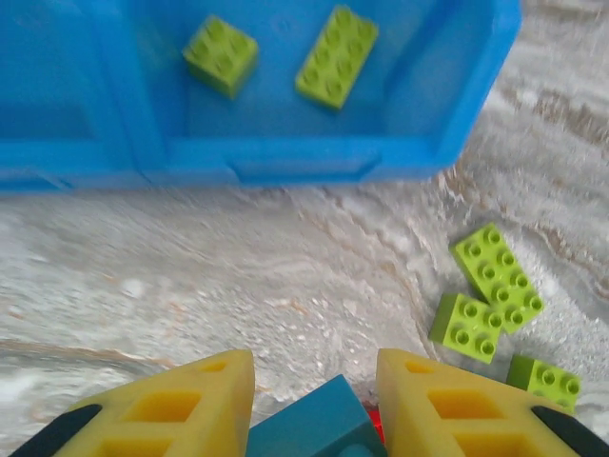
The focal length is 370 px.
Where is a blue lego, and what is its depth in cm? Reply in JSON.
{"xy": [326, 424], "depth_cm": 9.5}
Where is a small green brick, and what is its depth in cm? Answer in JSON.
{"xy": [529, 375], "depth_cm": 21.7}
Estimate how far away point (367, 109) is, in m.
0.242
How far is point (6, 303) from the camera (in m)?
0.199
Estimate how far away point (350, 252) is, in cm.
23.1
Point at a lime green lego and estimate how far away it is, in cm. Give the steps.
Location: (328, 73)
Endpoints: (314, 45), (360, 69)
Apparent size = sqrt((360 - 314)^2 + (69 - 45)^2) = 52 px
True size ≈ 3.2 cm
Distance = focal length * true size / apparent size = 370 * 3.2 / 52 = 22.8 cm
